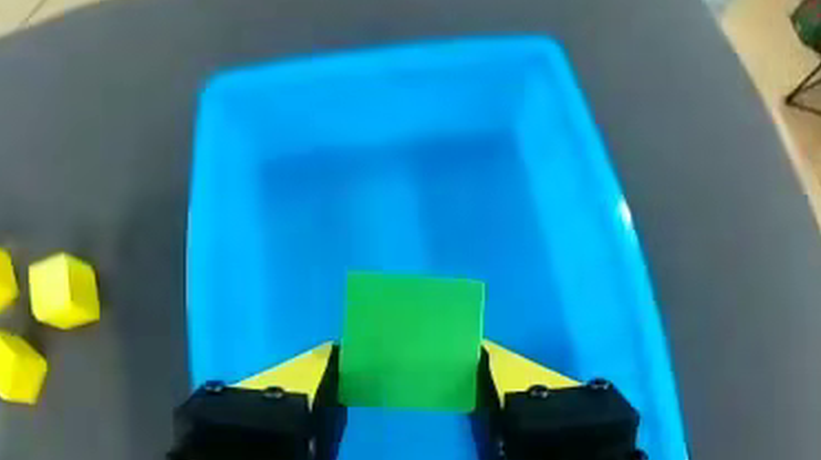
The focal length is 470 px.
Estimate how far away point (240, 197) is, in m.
0.215
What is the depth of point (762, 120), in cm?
29.4
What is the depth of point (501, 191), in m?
0.248
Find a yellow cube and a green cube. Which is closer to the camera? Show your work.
Yellow cube: at (63, 281), depth ≈ 18.9 cm
Green cube: at (412, 332), depth ≈ 10.4 cm
Depths: 10.4 < 18.9
Answer: green cube
